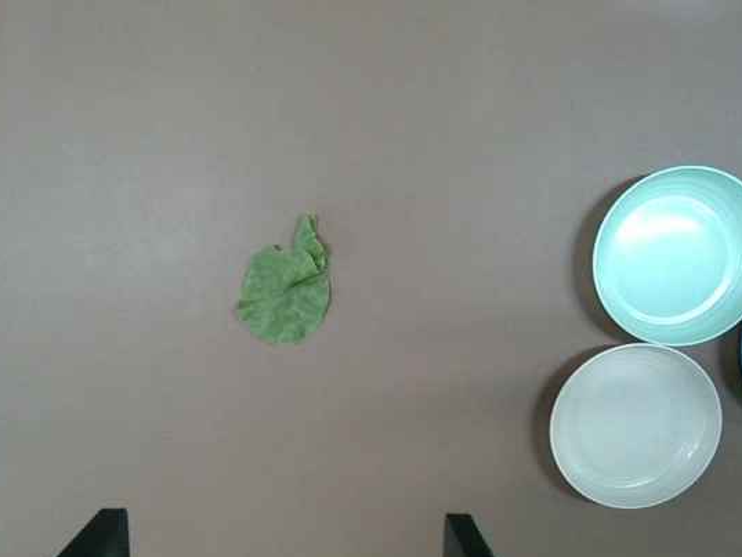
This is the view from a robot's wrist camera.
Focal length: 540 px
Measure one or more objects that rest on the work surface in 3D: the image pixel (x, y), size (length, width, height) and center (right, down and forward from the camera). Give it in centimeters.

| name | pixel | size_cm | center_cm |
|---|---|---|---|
| green leaf | [285, 297] | [13.6, 10.6, 2.1] | [-9.1, 1.1, 61.1] |

